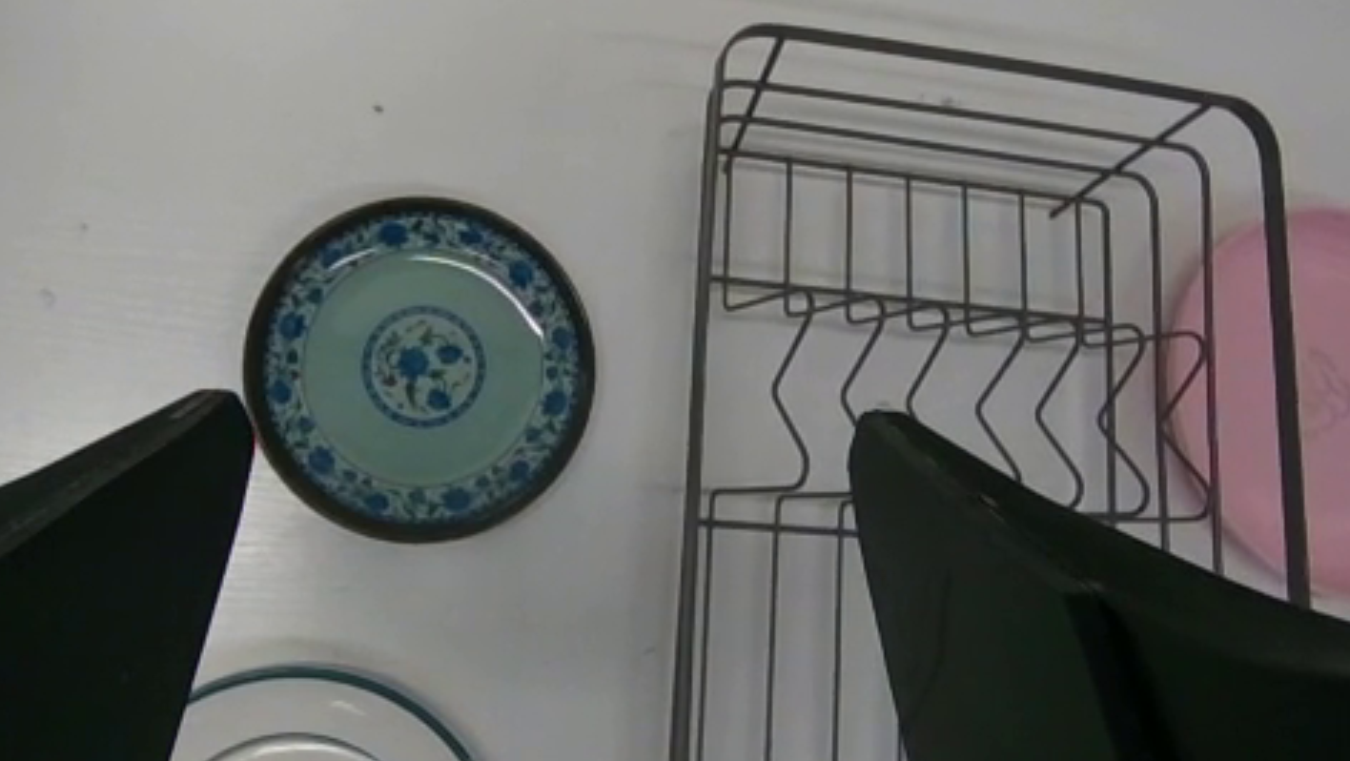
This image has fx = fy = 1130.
<question>The small teal-blue patterned plate width in mm? Return JSON.</question>
<answer>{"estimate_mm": 149}</answer>
<question>What is the true 3D distance from the dish rack at <953, 238> to the small teal-blue patterned plate at <421, 353> in mm? Return JSON.</question>
<answer>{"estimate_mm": 269}</answer>
<question>Estimate the distance from the camera to the dish rack. I need it in mm. Return JSON.</question>
<answer>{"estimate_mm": 561}</answer>
<question>How far off is the small teal-blue patterned plate from whoever took this picture in mm? Return JSON.</question>
<answer>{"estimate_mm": 499}</answer>
